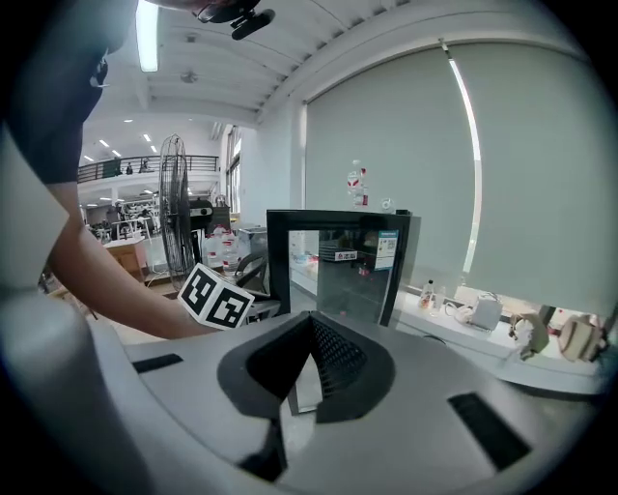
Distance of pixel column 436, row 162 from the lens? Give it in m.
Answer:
0.766 m.
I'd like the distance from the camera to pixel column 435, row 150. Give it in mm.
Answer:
752 mm.
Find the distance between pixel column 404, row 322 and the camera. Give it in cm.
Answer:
90.1 cm.
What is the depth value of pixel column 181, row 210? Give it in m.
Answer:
0.515 m.
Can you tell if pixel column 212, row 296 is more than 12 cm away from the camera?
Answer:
Yes.
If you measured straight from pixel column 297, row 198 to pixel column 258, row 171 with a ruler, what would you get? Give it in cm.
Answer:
121.4 cm.
